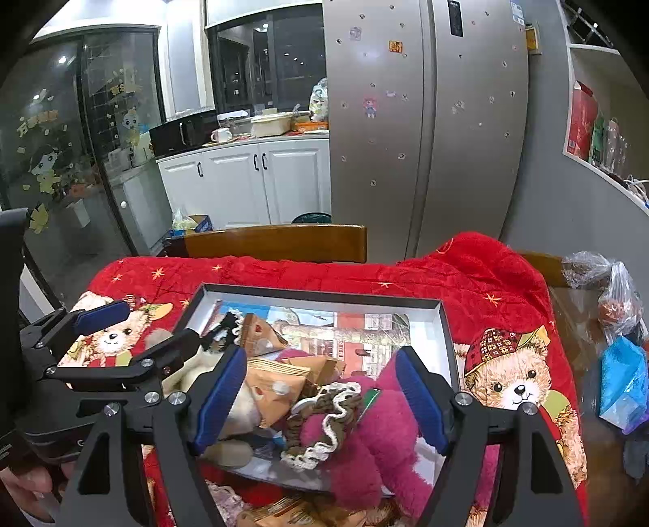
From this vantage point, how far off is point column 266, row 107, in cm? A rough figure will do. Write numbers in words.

one hundred fifty-five centimetres

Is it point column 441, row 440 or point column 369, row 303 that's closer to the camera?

point column 441, row 440

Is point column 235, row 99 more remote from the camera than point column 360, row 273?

yes

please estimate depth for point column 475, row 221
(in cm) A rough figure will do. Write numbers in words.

one hundred one centimetres

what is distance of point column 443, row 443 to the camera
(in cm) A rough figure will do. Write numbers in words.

six centimetres

